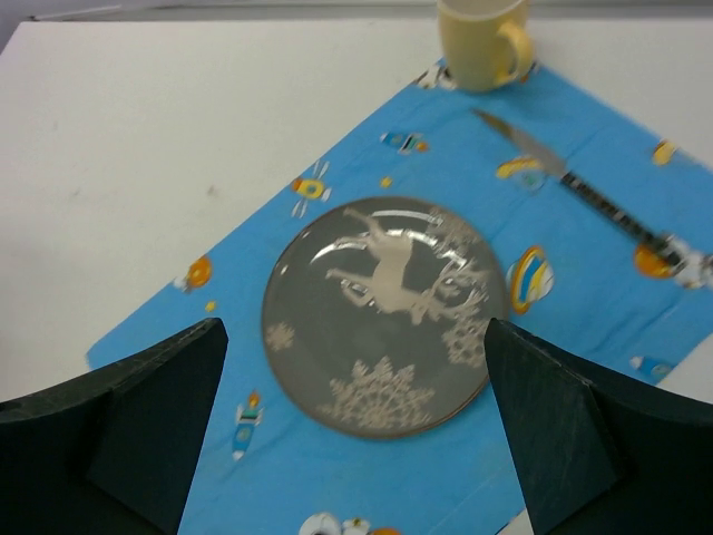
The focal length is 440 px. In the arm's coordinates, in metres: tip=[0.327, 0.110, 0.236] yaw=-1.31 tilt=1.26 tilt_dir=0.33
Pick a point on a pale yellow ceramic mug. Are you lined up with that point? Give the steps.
Pale yellow ceramic mug: pixel (486, 44)
Where the gripper would land, going straight down: (418, 396)
Gap right in the picture ≈ 0.082 m
Gap up in the picture ≈ 0.291 m
Picture right, in the arm's axes = (cos(yaw), sin(yaw)) = (cos(-1.31), sin(-1.31)) = (0.258, -0.966)
Picture up, in the arm's axes = (-sin(yaw), cos(yaw)) = (0.966, 0.258)
Move = gap right · picture right + gap up · picture up = 0.082 · (0.258, -0.966) + 0.291 · (0.966, 0.258) = (0.302, -0.004) m
Target = tip + move = (0.327, 0.110) + (0.302, -0.004) = (0.629, 0.106) m
Distance to move = √(0.302² + (-0.004)²) = 0.302 m
Lined up (within 0.02 m)? 0.302 ≥ 0.02, so no
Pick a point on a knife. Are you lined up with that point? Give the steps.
Knife: pixel (553, 164)
Where the gripper would land, going straight down: (418, 396)
Gap right in the picture ≈ 0.134 m
Gap up in the picture ≈ 0.203 m
Picture right, in the arm's axes = (cos(yaw), sin(yaw)) = (cos(-1.31), sin(-1.31)) = (0.258, -0.966)
Picture up, in the arm's axes = (-sin(yaw), cos(yaw)) = (0.966, 0.258)
Move = gap right · picture right + gap up · picture up = 0.134 · (0.258, -0.966) + 0.203 · (0.966, 0.258) = (0.231, -0.077) m
Target = tip + move = (0.327, 0.110) + (0.231, -0.077) = (0.558, 0.033) m
Distance to move = √(0.231² + (-0.077)²) = 0.243 m
Lined up (within 0.02 m)? 0.243 ≥ 0.02, so no
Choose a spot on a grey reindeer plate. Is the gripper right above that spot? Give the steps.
Grey reindeer plate: pixel (384, 292)
Where the gripper would land, going straight down: (418, 396)
Gap right in the picture ≈ -0.025 m
Gap up in the picture ≈ 0.091 m
Picture right, in the arm's axes = (cos(yaw), sin(yaw)) = (cos(-1.31), sin(-1.31)) = (0.258, -0.966)
Picture up, in the arm's axes = (-sin(yaw), cos(yaw)) = (0.966, 0.258)
Move = gap right · picture right + gap up · picture up = -0.025 · (0.258, -0.966) + 0.091 · (0.966, 0.258) = (0.081, 0.048) m
Target = tip + move = (0.327, 0.110) + (0.081, 0.048) = (0.408, 0.158) m
Distance to move = √(0.081² + 0.048²) = 0.094 m
Lined up (within 0.02 m)? 0.094 ≥ 0.02, so no
